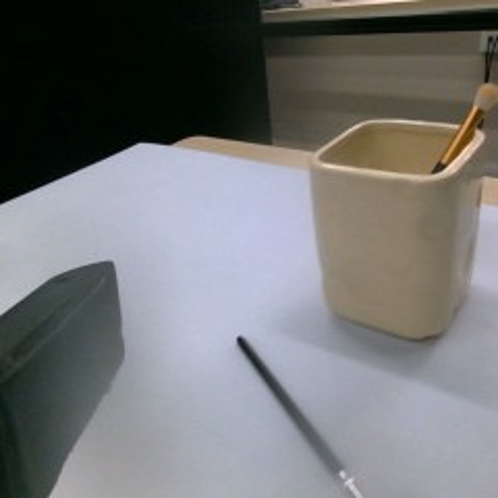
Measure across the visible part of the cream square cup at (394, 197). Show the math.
Physical size: about 13.2 cm
Endpoints: (384, 331), (400, 120)
Apparent size = sqrt((400 - 384)^2 + (331 - 120)^2) = 212 px
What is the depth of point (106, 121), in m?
1.38
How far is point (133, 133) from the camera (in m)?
1.47
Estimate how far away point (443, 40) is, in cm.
134.0
